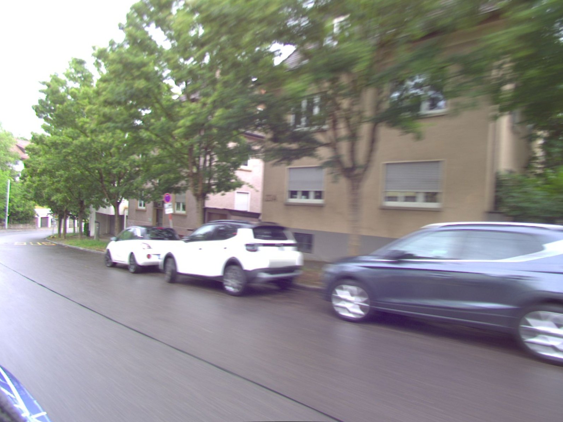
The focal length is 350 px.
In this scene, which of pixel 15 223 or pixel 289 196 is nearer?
pixel 289 196

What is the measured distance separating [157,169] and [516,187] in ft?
48.5

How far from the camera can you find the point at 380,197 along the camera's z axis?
12190 millimetres

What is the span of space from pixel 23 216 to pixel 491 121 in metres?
78.3

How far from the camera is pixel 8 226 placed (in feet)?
207

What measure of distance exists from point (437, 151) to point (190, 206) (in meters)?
15.3

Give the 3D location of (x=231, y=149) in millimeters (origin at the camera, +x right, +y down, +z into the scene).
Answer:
(-1745, -2088, 12301)

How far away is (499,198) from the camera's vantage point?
410 inches

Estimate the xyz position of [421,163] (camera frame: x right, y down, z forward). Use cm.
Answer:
(455, -150, 1131)

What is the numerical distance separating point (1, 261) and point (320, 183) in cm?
1226

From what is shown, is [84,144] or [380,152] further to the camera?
[84,144]

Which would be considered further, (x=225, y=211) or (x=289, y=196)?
(x=225, y=211)

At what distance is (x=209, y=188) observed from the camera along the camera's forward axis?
16733mm

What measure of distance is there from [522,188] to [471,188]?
5.18 feet

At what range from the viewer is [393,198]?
14.4 m

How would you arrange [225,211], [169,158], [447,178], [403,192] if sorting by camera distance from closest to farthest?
[447,178]
[403,192]
[169,158]
[225,211]

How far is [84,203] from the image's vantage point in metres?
25.0

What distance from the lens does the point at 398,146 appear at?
11788mm

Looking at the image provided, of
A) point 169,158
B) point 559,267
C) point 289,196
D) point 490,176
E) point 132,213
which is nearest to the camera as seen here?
point 559,267

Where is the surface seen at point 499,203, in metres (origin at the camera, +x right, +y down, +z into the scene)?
(6.54, -0.22, 10.38)

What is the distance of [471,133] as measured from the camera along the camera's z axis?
10.3 meters

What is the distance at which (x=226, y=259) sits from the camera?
7.25 m

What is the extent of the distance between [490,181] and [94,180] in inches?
861
